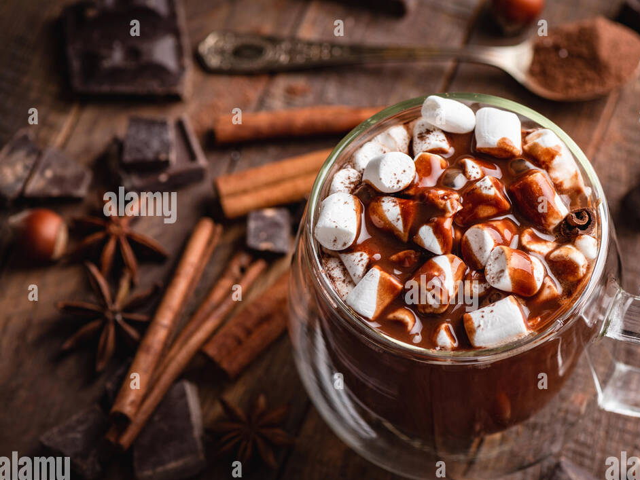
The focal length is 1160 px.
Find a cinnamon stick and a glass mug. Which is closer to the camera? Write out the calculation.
Cinnamon stick: at (165, 319), depth ≈ 37.3 cm
Glass mug: at (501, 379), depth ≈ 30.6 cm
Compare the depths: 30.6 < 37.3
Closer: glass mug
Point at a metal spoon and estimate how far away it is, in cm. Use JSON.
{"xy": [344, 53], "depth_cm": 40.3}
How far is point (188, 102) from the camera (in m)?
0.40
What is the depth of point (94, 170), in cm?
39.4
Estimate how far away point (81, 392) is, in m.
0.37
